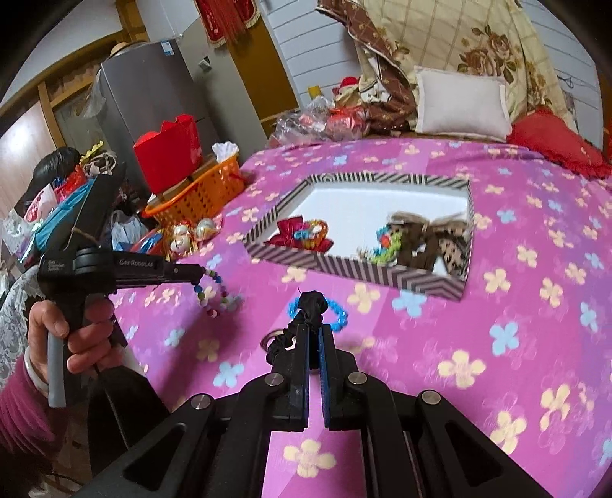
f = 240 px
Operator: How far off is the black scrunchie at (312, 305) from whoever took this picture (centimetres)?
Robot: The depth is 12.9 cm.
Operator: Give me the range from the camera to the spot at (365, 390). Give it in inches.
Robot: It's roughly 2.6 in from the lens.
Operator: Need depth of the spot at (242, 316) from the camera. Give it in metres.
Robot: That's 0.307 m.
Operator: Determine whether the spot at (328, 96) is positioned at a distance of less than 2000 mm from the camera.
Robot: yes
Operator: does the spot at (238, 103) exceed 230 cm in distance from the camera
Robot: no
